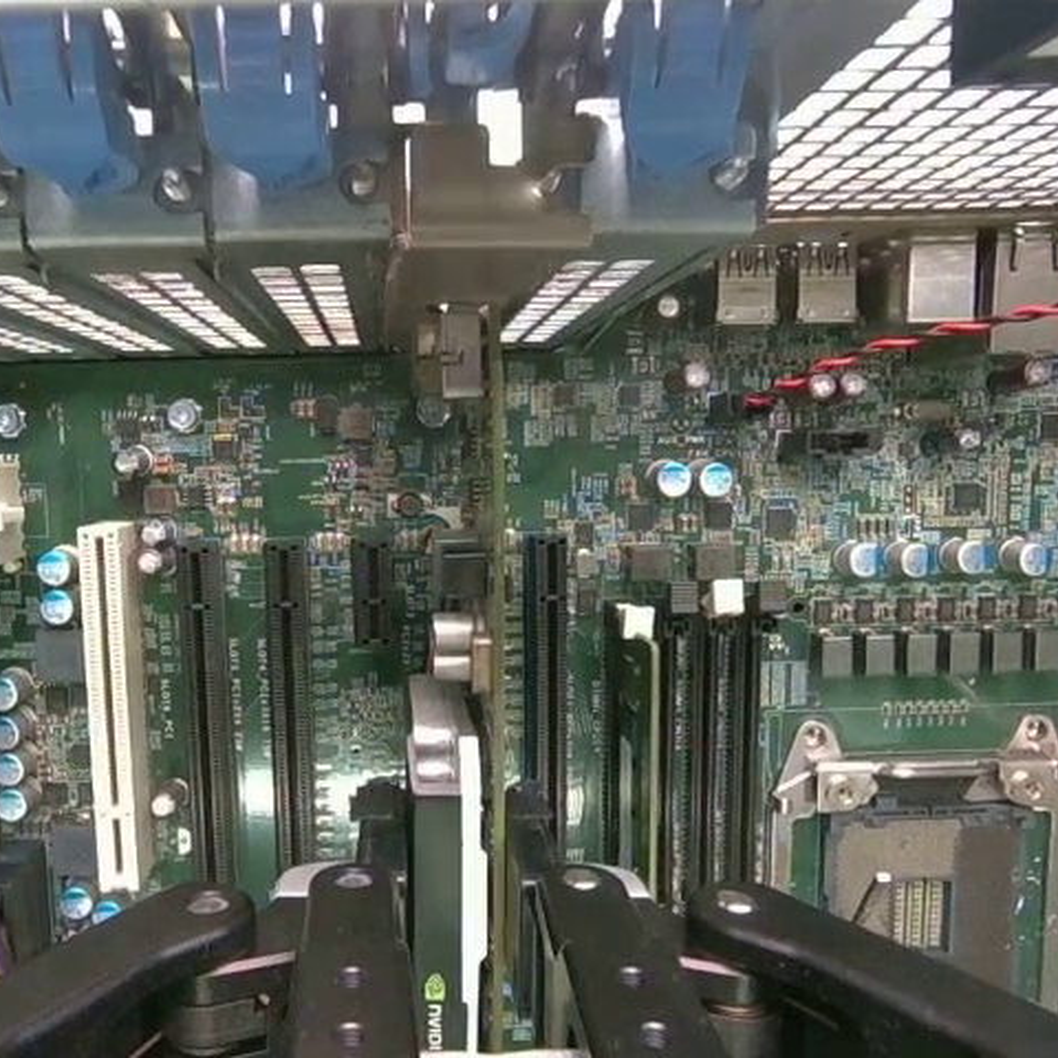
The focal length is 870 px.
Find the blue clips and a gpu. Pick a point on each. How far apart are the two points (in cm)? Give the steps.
Blue clips: at (252, 91), depth: about 8.1 cm
Gpu: at (450, 774), depth: about 13.2 cm
Offset in the image plane: about 8.0 cm
Depth offset = 13.2 - 8.1 = 5.1 cm
Distance = sqrt(offset in the image plane^2 + depth offset^2) = sqrt(8.0^2 + 5.1^2) = 9.5 cm
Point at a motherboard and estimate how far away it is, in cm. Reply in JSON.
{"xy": [318, 466], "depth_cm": 20.6}
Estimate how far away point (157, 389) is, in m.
0.203
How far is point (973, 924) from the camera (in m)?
0.217
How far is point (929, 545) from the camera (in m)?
0.209
